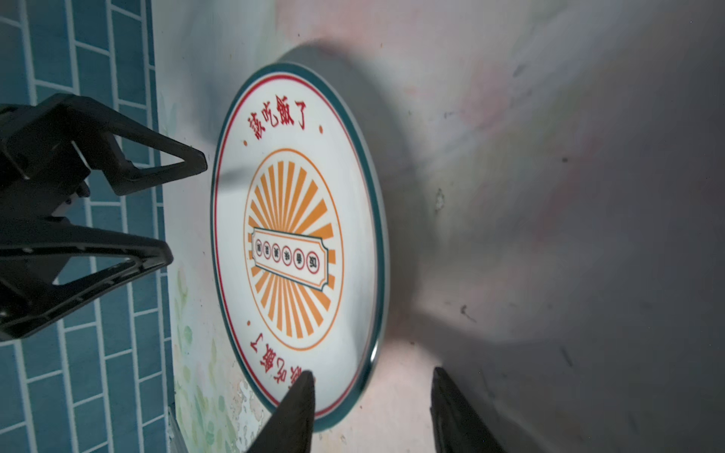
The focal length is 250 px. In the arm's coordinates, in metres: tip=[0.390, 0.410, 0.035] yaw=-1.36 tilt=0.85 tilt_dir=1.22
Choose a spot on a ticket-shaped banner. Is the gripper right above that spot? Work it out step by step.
Ticket-shaped banner: pixel (287, 260)
Spot straight below the gripper: (368, 378)
Gap right in the image ≈ -0.077 m
Gap up in the image ≈ 0.033 m
Image right, in the arm's axes = (cos(yaw), sin(yaw)) = (cos(-1.36), sin(-1.36)) = (0.209, -0.978)
Image up, in the arm's axes = (-sin(yaw), cos(yaw)) = (0.978, 0.209)
Move = gap right * image right + gap up * image up = -0.077 * (0.209, -0.978) + 0.033 * (0.978, 0.209) = (0.016, 0.082) m
Goal = tip + move = (0.390, 0.410) + (0.016, 0.082) = (0.406, 0.492) m
Length of the move = sqrt(0.016^2 + 0.082^2) = 0.084 m
Lined up (within 0.02 m)? 0.084 >= 0.02, so no
